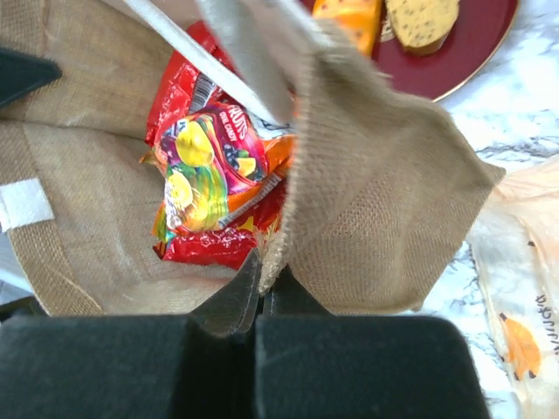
(1) Check if the spot at x=192, y=155 is closer to camera than the spot at x=485, y=55. Yes or no?
Solution: Yes.
(2) How far are the spot at x=192, y=155 and the spot at x=544, y=237 from each other?
Solution: From the spot at x=192, y=155 to the spot at x=544, y=237 it is 354 mm.
(3) Of the two, the spot at x=86, y=248 and the spot at x=544, y=237, which one is farther back?
Solution: Comparing the spot at x=544, y=237 and the spot at x=86, y=248, the more distant object is the spot at x=544, y=237.
(4) camera distance: the spot at x=127, y=78 less than the spot at x=435, y=292? Yes or no?
Solution: Yes.
(5) How far off is the spot at x=486, y=63 from whoever took this picture?
Solution: The camera is separated from the spot at x=486, y=63 by 374 mm.
